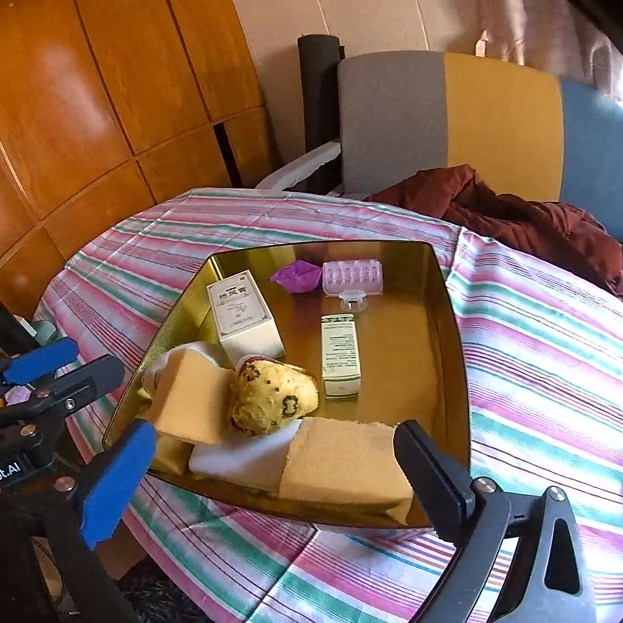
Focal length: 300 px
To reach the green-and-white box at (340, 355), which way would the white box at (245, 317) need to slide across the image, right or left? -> Right
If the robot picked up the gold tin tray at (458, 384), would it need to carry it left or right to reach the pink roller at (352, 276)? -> Left
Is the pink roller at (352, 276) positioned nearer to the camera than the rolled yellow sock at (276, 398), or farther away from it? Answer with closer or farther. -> Farther
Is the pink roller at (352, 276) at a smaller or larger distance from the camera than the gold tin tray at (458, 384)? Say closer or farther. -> Farther
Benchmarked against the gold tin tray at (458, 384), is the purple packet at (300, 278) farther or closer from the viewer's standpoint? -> Farther
